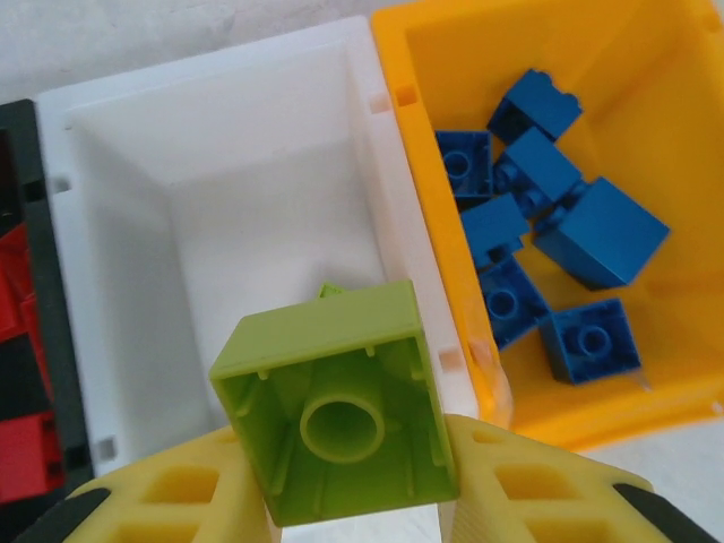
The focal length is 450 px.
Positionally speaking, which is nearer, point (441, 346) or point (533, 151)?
point (441, 346)

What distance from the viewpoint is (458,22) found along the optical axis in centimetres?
15.8

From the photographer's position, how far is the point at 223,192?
0.226 metres

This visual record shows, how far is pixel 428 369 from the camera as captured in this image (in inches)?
2.70

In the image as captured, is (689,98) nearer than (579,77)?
Yes

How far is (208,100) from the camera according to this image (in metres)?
0.166

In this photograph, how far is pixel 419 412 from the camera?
84mm

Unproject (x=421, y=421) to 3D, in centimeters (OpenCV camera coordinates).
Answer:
(1.3, 2.8, 8.5)

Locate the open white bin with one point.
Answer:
[225, 216]

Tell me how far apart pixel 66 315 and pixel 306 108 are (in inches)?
4.71

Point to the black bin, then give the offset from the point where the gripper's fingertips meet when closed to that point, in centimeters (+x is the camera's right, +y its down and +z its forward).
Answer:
(34, 226), offset (-10.9, -5.1, 5.5)

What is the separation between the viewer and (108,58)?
241 mm

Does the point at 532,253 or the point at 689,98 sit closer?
the point at 689,98

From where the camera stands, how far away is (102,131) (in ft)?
0.542

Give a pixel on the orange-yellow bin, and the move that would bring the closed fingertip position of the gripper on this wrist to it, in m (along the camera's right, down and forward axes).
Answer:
[666,102], offset (0.124, -0.104, 0.083)

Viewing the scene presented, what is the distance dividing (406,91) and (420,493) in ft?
0.411

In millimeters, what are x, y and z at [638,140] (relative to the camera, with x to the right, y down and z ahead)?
(126, -59, 196)

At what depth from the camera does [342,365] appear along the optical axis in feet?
0.256

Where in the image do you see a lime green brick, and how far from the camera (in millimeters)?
(338, 414), 83 millimeters

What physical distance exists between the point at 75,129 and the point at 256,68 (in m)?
0.067

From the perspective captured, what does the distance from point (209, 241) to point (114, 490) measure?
17.2 centimetres
